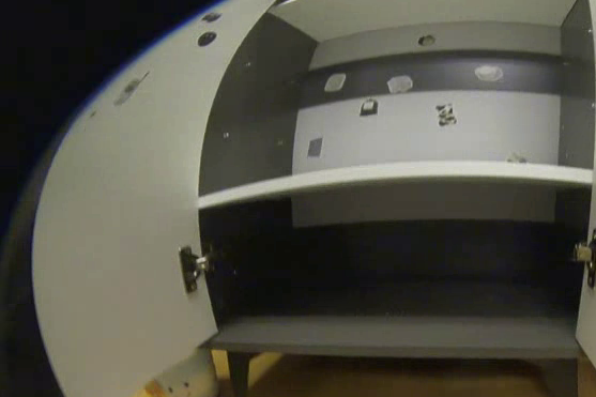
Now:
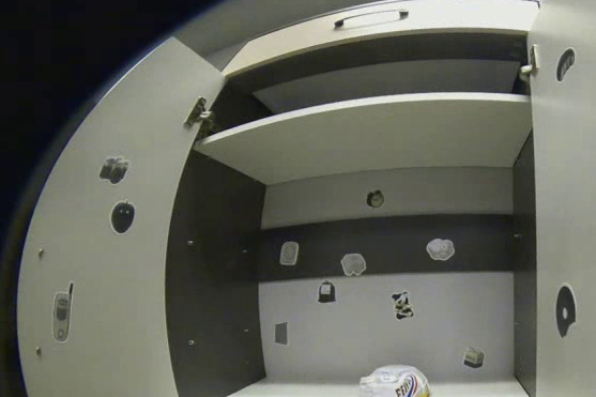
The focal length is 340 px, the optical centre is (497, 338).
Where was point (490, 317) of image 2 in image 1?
[535, 126]
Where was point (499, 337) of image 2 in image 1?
[543, 142]
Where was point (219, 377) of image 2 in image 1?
[244, 170]
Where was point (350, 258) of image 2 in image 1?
[397, 79]
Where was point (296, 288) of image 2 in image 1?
[338, 108]
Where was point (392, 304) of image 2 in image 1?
[435, 113]
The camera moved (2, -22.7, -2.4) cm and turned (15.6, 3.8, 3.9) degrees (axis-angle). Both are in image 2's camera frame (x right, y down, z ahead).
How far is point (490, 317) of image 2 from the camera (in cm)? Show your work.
Match in image 1: (535, 126)
Lens distortion: too large to triangulate
Estimated depth: about 63.0 cm
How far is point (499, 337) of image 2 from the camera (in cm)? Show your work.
Match in image 1: (543, 142)
Lens distortion: too large to triangulate
Estimated depth: about 63.8 cm
